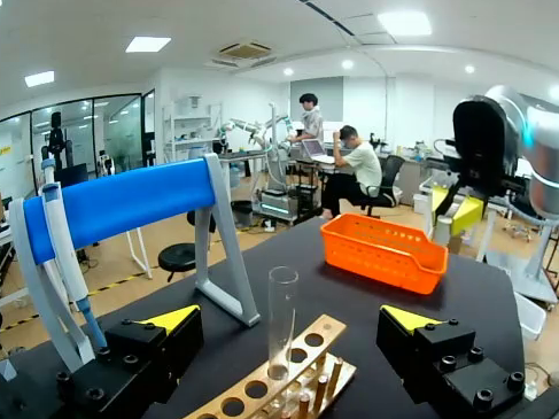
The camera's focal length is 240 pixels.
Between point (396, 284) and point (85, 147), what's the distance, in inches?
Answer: 233.1 inches
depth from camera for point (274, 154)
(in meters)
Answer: 3.011 meters
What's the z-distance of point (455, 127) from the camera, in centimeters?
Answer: 22.1 centimeters
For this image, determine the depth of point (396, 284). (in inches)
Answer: 18.1 inches
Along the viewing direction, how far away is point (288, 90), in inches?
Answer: 240.6 inches
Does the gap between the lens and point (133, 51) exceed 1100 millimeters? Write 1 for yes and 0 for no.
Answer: 1
